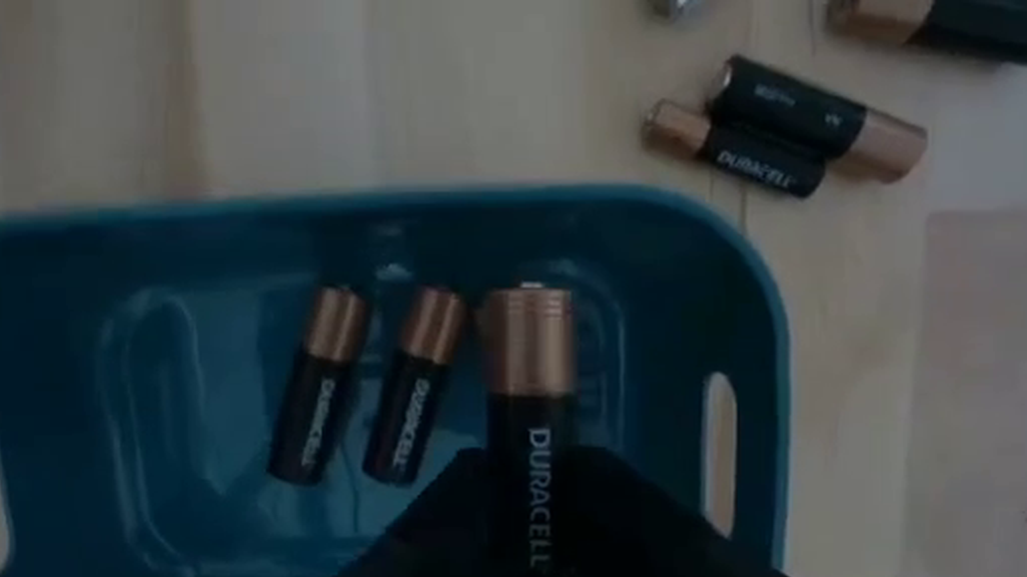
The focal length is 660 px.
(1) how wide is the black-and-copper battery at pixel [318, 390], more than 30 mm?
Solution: No
